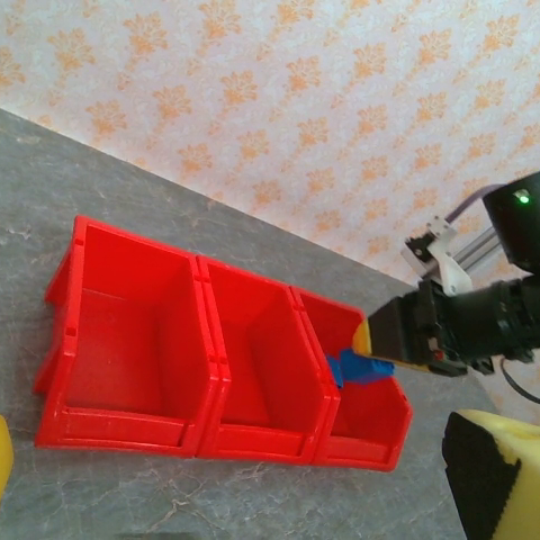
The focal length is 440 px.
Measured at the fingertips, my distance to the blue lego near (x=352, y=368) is 44 centimetres.
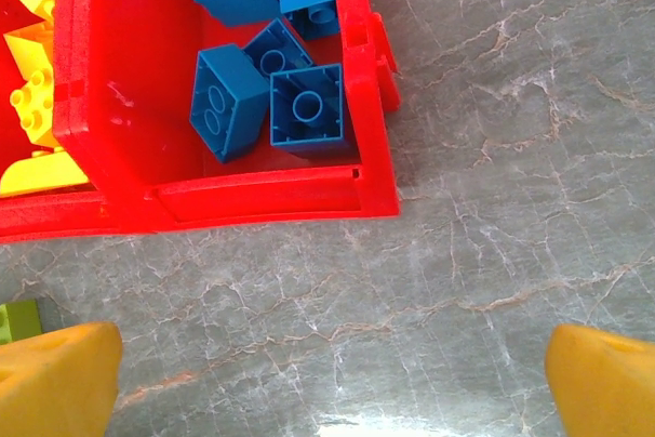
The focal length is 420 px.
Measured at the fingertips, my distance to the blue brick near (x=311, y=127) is 11 centimetres.
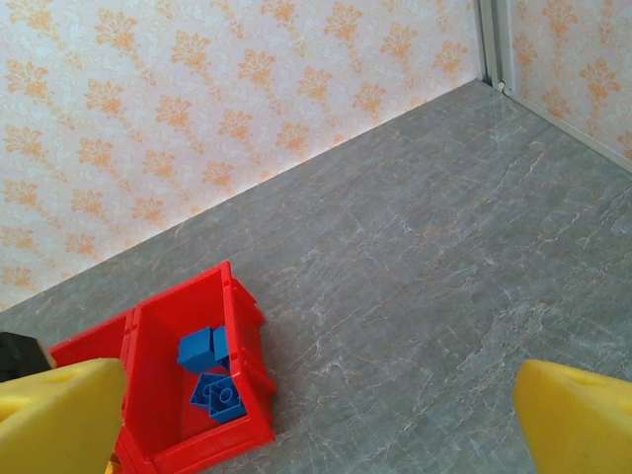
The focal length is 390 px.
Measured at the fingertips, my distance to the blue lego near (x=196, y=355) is 35 centimetres.
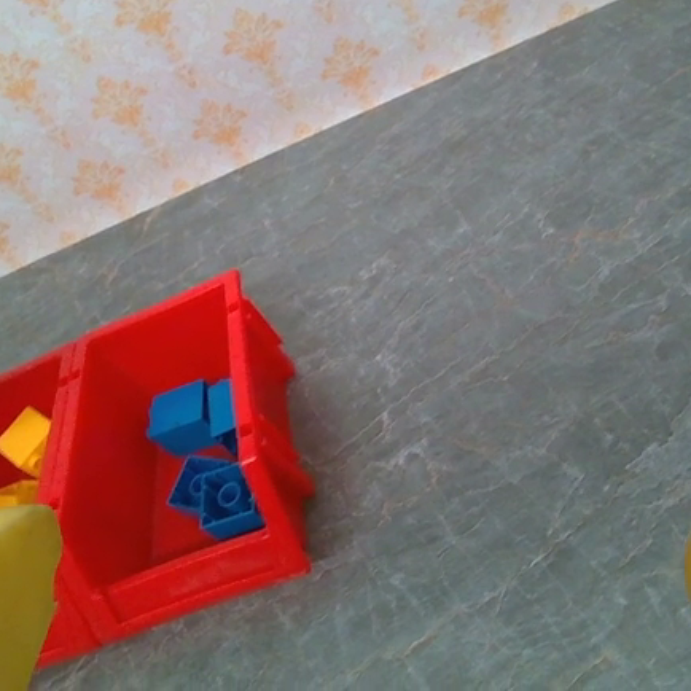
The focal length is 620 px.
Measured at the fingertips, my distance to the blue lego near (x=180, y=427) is 32 centimetres.
